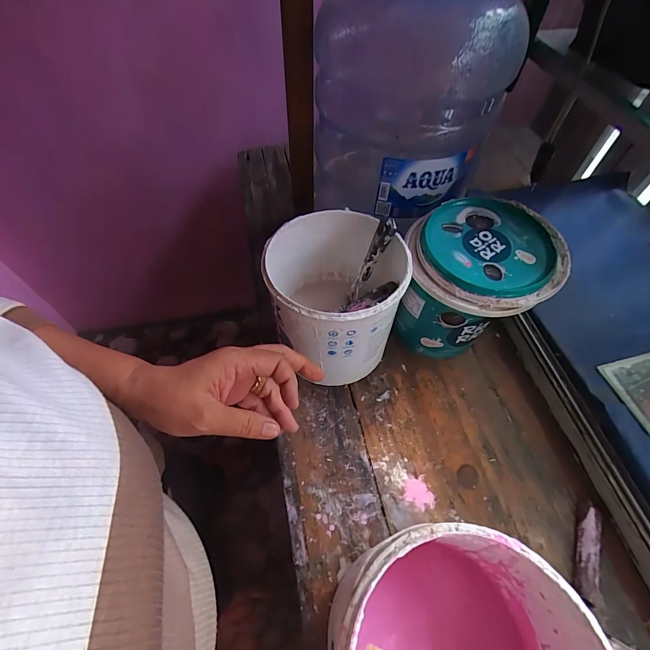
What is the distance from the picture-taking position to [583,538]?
40.6cm

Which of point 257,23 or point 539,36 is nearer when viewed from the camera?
point 257,23

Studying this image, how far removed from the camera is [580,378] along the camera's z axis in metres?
0.468

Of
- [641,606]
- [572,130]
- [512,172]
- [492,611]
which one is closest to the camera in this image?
[492,611]

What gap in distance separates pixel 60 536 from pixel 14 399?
7.2 centimetres

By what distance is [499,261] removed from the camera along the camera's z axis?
0.417 meters

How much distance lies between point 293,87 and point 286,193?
0.254 metres

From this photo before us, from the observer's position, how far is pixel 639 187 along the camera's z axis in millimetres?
784

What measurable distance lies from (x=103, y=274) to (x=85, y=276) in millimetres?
69

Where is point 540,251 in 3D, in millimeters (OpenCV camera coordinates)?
(261, -89, 422)

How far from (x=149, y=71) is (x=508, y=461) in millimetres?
1002

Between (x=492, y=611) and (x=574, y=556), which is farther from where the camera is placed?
(x=574, y=556)

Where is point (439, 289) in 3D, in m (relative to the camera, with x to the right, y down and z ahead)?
(0.134, -0.041, 0.408)

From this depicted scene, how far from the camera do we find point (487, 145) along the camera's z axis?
692 millimetres

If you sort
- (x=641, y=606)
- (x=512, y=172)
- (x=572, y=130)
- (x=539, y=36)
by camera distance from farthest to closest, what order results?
1. (x=512, y=172)
2. (x=572, y=130)
3. (x=539, y=36)
4. (x=641, y=606)

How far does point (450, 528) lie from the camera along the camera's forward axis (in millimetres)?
260

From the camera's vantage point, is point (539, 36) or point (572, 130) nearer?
point (539, 36)

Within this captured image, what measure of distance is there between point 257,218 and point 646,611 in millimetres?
847

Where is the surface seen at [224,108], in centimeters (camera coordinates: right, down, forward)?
(-19.7, -42.3, 67.8)

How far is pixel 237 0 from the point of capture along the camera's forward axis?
1.197 ft

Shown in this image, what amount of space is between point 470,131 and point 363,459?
437 mm

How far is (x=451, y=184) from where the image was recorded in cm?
50.1

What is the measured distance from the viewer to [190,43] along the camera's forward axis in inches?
22.86
